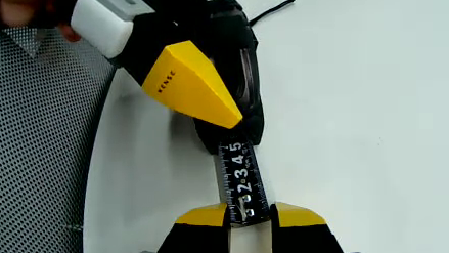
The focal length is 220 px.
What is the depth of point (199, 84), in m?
0.100
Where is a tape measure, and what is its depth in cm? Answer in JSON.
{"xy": [249, 208], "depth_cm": 11.1}
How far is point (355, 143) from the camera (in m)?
0.149
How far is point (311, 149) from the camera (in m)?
0.150
